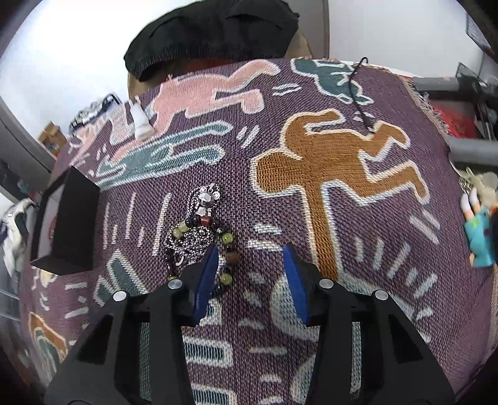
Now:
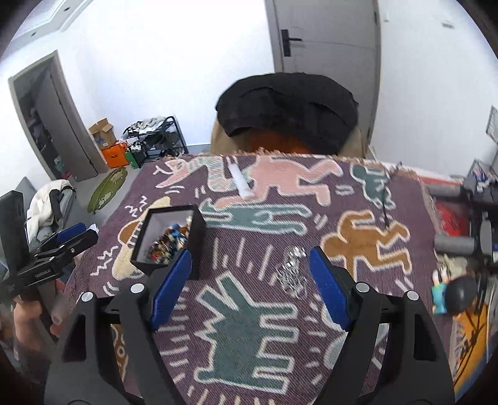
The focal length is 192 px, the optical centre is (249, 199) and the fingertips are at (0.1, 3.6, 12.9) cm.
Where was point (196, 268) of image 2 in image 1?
[89, 253]
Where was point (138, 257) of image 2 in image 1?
[39, 252]
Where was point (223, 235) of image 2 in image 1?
[114, 196]
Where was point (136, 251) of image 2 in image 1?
[35, 245]
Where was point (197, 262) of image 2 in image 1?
[90, 245]
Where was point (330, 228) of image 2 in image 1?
[265, 142]
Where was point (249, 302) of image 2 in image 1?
[142, 291]
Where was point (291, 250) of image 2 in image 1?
[197, 194]
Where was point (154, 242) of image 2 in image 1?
[53, 229]
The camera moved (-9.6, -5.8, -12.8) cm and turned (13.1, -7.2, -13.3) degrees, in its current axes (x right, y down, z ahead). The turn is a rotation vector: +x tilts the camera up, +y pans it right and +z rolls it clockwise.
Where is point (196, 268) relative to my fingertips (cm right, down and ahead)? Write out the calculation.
Same point in image 1: (89, 253)
Lens distortion: too large to triangulate
Estimated depth ~ 29.1 cm
Right of the camera ~ -8.6 cm
Down from the camera ~ 11.2 cm
Offset = (right, down, depth) - fingertips = (-8.6, 11.2, 29.1) - (0.1, 3.6, 12.9) = (-8.7, 7.6, 16.2) cm
Would closing now pinch that exact spot? no
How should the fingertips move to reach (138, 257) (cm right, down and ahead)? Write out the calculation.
Same point in image 1: (39, 252)
Lens distortion: too large to triangulate
Estimated depth ~ 27.8 cm
Right of the camera ~ -19.0 cm
Down from the camera ~ 9.9 cm
Offset = (right, down, depth) - fingertips = (-19.0, 9.9, 27.8) - (0.1, 3.6, 12.9) = (-19.1, 6.3, 14.9) cm
Would closing now pinch that exact spot? no
